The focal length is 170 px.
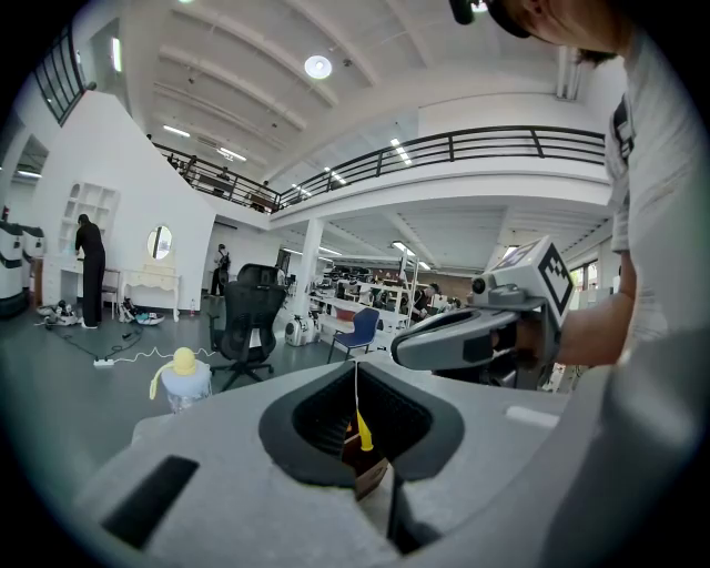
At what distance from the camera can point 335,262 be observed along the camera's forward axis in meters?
3.479

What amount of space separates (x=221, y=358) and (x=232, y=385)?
0.579m

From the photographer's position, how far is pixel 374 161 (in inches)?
112.37

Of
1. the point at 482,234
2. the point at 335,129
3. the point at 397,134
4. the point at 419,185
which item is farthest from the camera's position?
the point at 397,134

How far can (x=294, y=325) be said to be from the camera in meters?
2.460

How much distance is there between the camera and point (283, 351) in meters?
2.281

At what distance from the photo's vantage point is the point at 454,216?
2.824 meters

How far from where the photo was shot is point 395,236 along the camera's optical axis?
446.1cm

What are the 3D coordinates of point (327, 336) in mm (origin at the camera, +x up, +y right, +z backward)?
(-1087, -512, -3029)

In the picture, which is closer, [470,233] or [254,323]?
[254,323]

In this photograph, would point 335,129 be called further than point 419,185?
Yes

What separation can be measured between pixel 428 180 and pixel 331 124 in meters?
4.207

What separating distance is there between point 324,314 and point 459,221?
3344 millimetres

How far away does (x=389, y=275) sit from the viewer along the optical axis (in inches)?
120.29

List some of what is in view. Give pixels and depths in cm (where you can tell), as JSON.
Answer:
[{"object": "black office chair", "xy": [247, 317], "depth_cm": 122.0}, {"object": "screwdriver", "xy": [362, 427]}, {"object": "container", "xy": [373, 475]}, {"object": "bottle", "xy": [183, 379]}]

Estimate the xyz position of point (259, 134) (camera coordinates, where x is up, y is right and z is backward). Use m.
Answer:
(5.349, -3.556, -4.554)

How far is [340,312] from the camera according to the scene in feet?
11.236

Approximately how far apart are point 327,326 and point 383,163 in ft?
11.143
